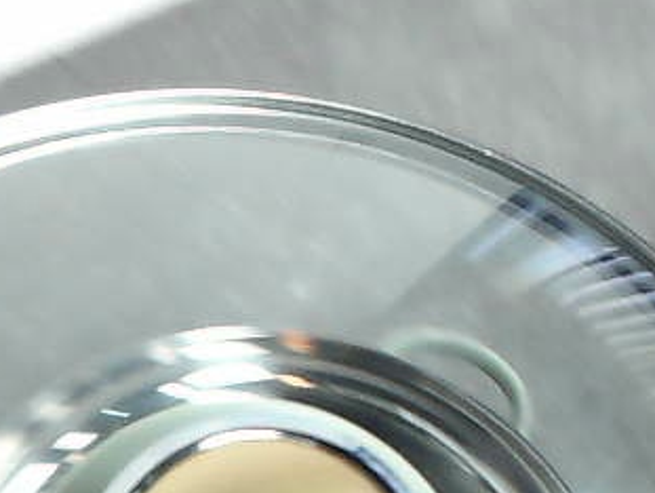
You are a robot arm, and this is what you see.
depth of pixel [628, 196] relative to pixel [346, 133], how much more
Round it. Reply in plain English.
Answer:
The gap is 0.46 m.
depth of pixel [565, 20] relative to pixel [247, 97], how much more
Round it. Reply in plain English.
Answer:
The gap is 0.61 m.
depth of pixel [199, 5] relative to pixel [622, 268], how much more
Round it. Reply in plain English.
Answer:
The gap is 0.59 m.
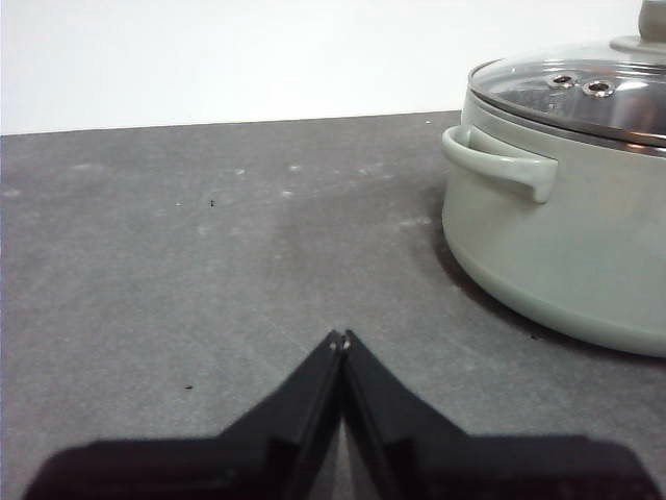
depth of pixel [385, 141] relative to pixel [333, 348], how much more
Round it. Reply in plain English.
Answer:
The gap is 0.54 m.
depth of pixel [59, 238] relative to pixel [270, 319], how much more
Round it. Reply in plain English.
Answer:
The gap is 0.09 m.
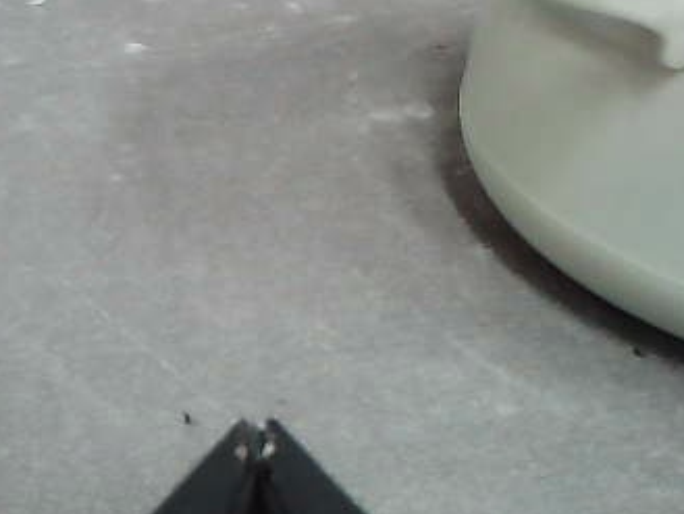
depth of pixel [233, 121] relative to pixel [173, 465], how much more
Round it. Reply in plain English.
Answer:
The gap is 0.16 m.
